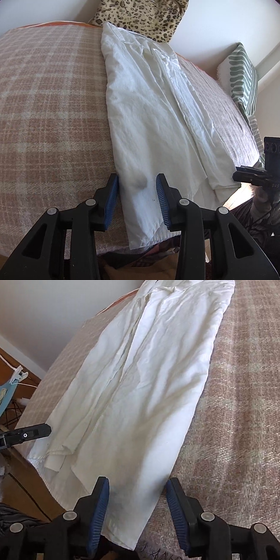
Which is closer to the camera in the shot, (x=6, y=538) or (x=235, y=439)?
(x=6, y=538)

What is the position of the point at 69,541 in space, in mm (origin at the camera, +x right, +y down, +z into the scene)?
(-29, 49, 59)

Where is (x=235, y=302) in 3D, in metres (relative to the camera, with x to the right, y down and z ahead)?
(0.135, -0.169, 0.194)

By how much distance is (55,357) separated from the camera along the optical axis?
4.482 feet

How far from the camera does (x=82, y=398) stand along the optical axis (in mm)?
241

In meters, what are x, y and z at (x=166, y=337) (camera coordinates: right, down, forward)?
(0.034, -0.104, 0.213)

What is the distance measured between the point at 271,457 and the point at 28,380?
6.069 ft

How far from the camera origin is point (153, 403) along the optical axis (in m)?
0.157

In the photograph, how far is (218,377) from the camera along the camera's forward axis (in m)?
0.141

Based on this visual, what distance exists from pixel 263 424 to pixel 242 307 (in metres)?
0.178

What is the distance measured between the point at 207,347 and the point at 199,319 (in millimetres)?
71

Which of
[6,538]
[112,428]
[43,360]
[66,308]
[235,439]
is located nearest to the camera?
[6,538]

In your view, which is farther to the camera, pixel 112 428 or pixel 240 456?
pixel 112 428

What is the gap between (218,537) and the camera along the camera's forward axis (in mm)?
57

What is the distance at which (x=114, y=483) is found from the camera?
0.128 m

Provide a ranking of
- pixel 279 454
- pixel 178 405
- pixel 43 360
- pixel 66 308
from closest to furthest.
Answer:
1. pixel 279 454
2. pixel 178 405
3. pixel 66 308
4. pixel 43 360

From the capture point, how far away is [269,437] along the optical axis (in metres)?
0.097

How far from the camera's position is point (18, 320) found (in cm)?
99.7

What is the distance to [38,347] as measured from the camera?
50.45 inches

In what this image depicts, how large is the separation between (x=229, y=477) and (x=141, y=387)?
0.382 feet

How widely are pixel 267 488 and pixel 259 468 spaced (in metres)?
0.014

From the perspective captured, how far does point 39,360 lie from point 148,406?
5.686ft

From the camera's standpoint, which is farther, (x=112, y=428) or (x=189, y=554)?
(x=112, y=428)
